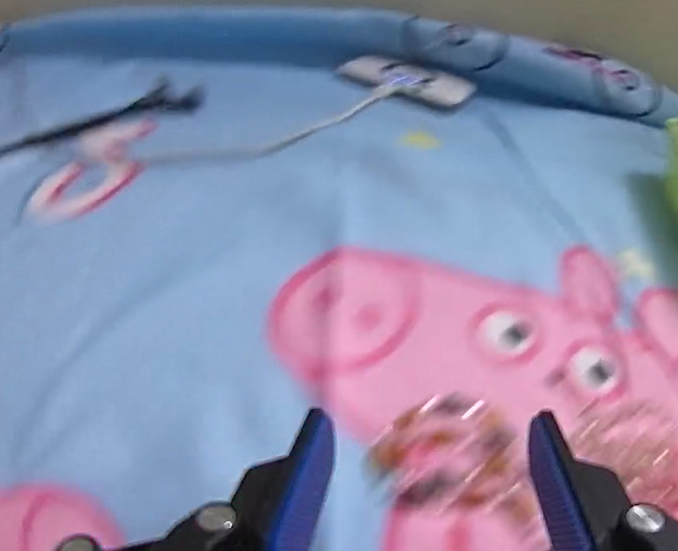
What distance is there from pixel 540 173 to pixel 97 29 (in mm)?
371

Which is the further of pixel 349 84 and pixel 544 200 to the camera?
pixel 349 84

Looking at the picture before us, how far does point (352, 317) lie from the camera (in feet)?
0.675

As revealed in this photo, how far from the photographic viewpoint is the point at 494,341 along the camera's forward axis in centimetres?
20.3

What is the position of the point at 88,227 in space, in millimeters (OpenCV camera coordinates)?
(-130, -26, 231)

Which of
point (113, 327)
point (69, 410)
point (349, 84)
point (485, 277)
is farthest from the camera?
point (349, 84)

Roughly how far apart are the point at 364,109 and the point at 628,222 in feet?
0.626

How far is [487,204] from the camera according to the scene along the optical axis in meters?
0.267

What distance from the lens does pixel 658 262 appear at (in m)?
0.249

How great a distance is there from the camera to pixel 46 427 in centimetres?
15.9

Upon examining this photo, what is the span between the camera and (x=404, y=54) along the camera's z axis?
0.363 meters

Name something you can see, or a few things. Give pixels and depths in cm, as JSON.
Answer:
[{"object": "blue cartoon bedsheet", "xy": [102, 316], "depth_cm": 19.6}]

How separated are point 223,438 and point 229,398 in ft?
0.053

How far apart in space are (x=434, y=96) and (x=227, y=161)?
0.516 feet

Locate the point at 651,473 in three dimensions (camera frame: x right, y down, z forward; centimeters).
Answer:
(12.5, 8.1, 16.0)

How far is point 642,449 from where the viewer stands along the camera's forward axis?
0.167 meters

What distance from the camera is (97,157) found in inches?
10.75

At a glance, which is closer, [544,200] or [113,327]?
[113,327]
